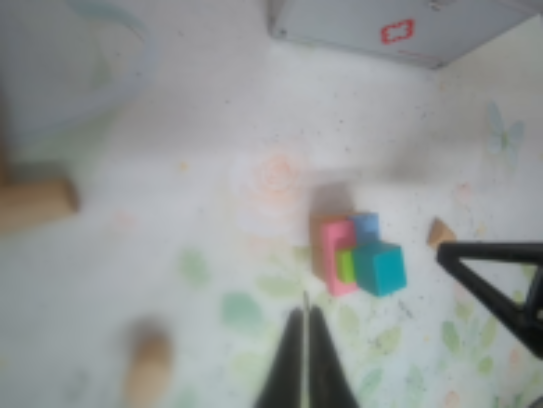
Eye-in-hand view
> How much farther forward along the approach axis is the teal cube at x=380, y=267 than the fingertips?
about 7.4 cm
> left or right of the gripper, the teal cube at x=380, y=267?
right
